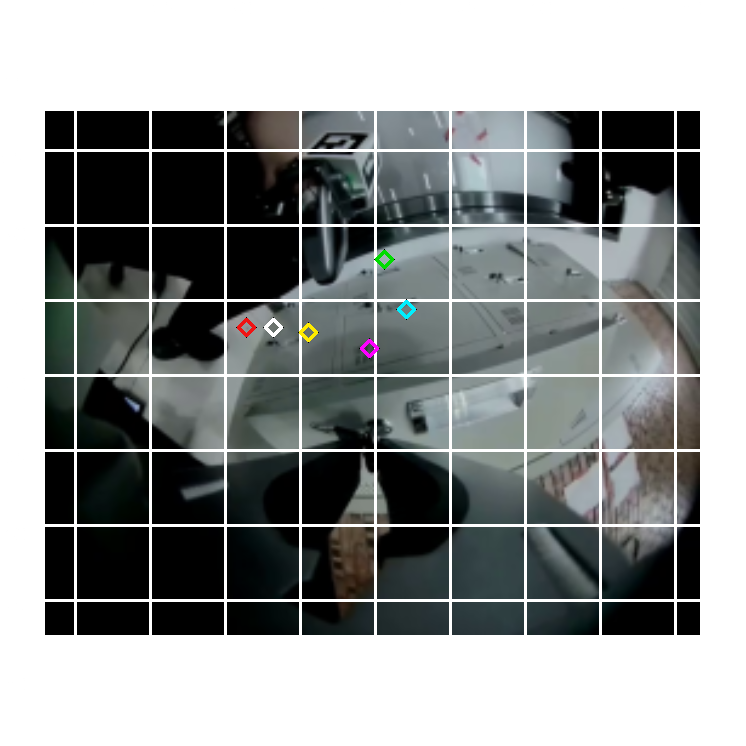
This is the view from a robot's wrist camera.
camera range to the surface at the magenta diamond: 17.2 inches
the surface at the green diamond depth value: 26.9 inches
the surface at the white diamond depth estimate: 29.7 inches
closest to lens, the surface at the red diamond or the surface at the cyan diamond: the surface at the cyan diamond
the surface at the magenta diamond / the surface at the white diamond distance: 25.8 inches
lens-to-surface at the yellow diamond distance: 23.2 inches
